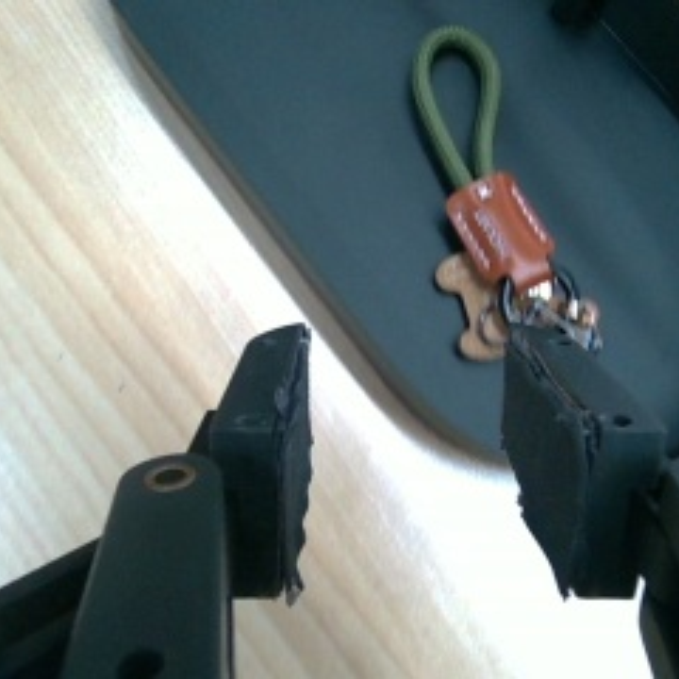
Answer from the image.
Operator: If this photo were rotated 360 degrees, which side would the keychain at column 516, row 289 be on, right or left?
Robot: Right
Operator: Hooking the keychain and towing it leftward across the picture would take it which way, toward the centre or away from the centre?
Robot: Toward the centre
